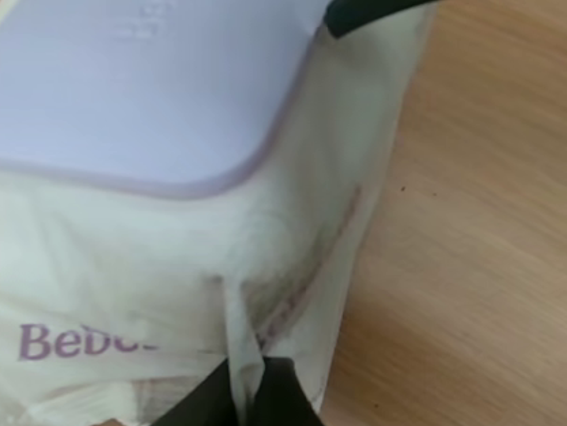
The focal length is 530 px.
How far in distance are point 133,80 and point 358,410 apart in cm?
11.0

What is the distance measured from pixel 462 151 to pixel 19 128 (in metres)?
0.156

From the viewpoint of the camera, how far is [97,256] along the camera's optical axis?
0.109 m

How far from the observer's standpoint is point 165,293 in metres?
0.111

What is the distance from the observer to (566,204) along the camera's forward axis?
0.193m

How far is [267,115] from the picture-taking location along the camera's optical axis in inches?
4.08

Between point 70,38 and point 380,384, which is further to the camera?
point 380,384

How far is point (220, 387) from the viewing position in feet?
0.327

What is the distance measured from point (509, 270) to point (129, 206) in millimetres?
133

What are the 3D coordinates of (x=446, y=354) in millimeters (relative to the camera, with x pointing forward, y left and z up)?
(164, -52, -45)

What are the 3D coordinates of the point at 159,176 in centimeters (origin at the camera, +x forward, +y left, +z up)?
(9.7, 2.2, 0.6)

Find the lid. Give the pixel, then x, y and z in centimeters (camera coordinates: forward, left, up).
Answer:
(144, 55), at (11.3, 2.9, 3.3)

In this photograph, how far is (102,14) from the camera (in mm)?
124

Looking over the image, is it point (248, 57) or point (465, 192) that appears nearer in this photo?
point (248, 57)

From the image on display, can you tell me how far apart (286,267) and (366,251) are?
0.232 ft

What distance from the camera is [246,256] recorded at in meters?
0.109

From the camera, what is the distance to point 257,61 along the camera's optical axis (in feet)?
0.363

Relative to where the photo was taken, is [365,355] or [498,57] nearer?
[365,355]
